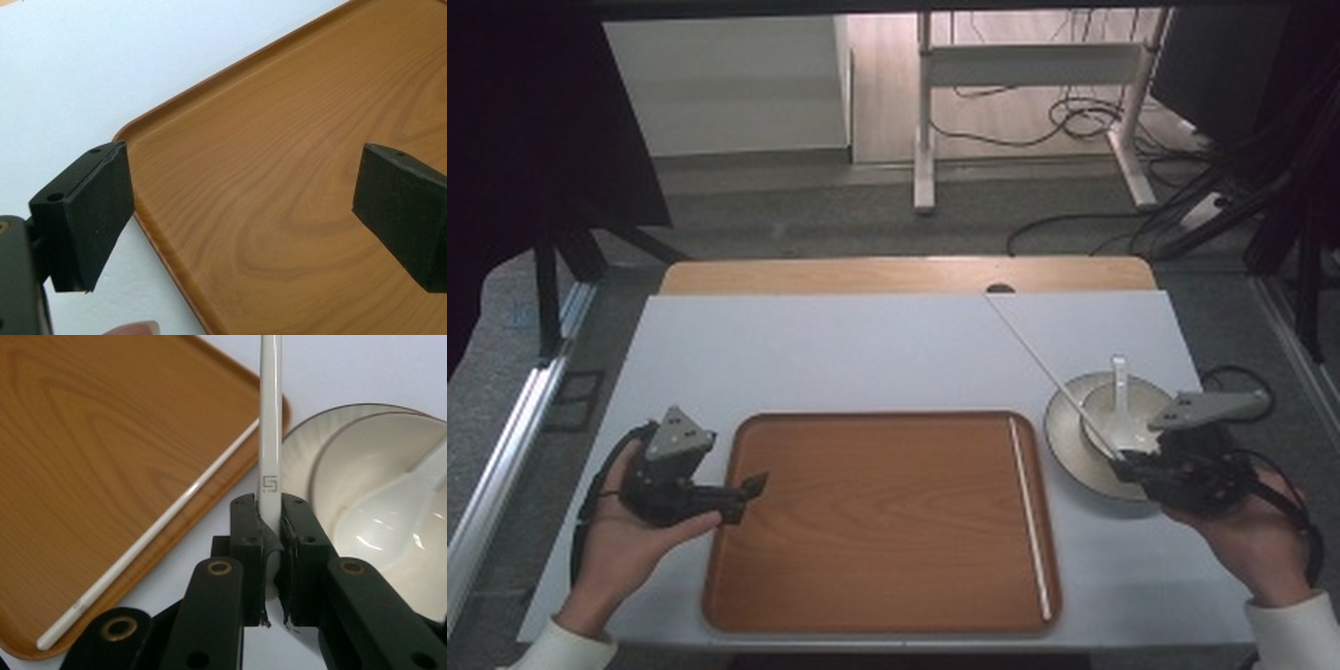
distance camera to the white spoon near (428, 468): 170 mm
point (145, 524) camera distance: 227 mm
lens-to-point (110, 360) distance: 289 mm
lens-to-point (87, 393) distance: 275 mm
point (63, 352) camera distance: 295 mm
